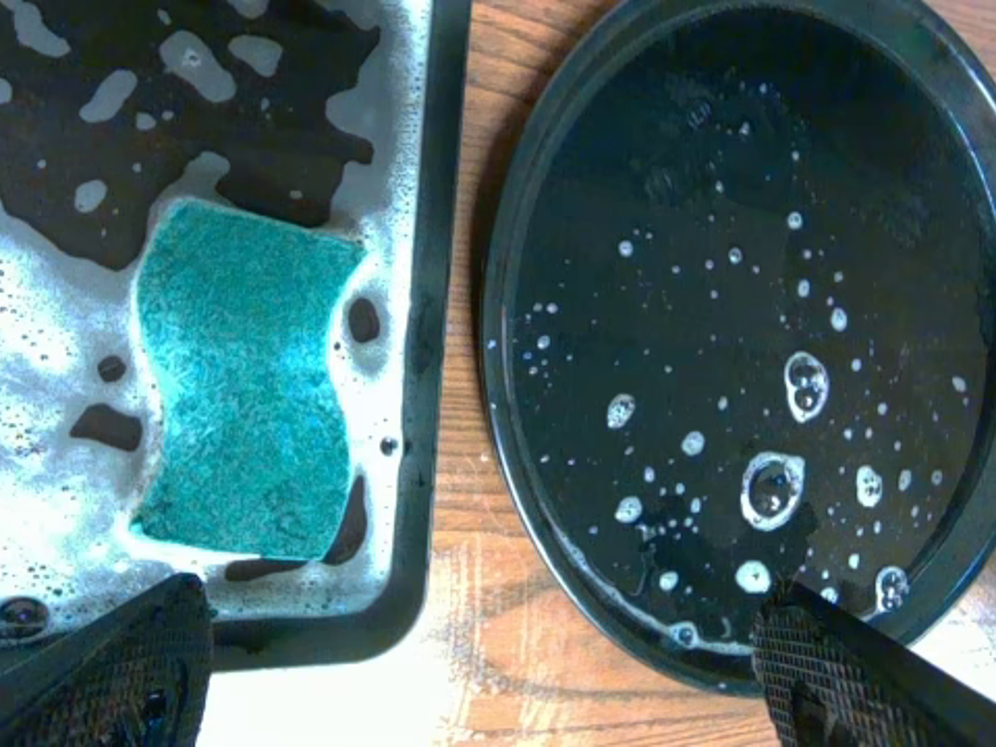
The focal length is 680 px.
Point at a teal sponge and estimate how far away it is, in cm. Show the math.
Pixel: (241, 384)
Endpoints: (232, 550), (254, 217)
Size in pixels = √((254 − 232)² + (550 − 217)²) = 334 px
Real size ≈ 11.3 cm
Depth = focal length × real size ÷ size in pixels = 680 × 11.3 ÷ 334 = 23.0 cm
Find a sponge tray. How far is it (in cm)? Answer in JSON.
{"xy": [376, 615], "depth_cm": 26.3}
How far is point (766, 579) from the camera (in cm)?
34.1
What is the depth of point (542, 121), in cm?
28.0
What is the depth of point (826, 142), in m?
0.345
